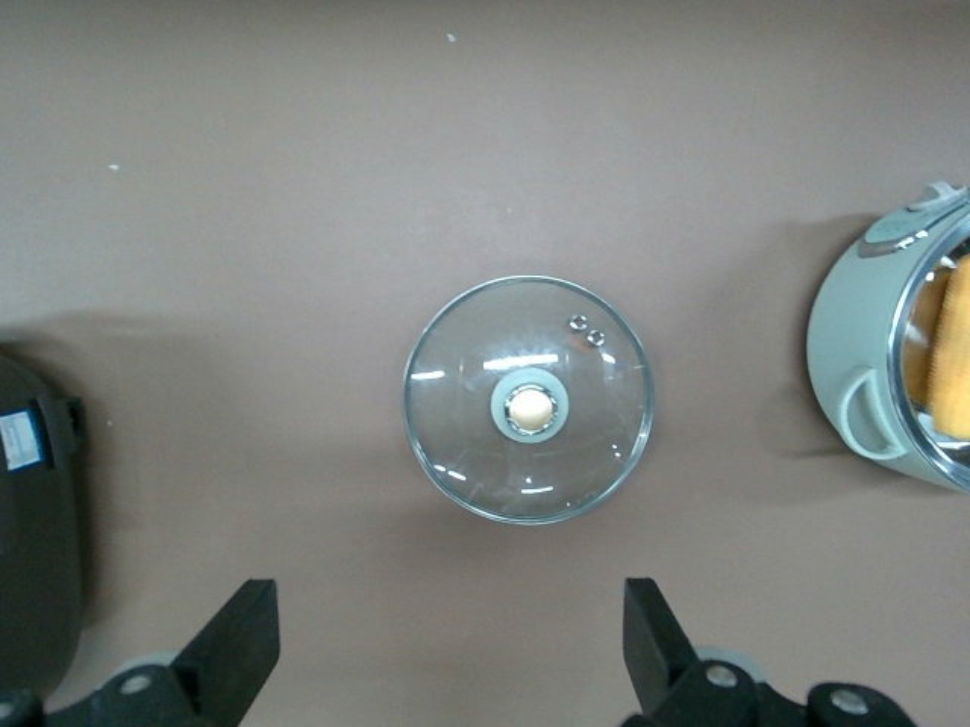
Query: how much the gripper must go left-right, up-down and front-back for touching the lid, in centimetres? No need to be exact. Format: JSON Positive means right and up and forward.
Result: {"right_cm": 4, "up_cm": 1, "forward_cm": 34}
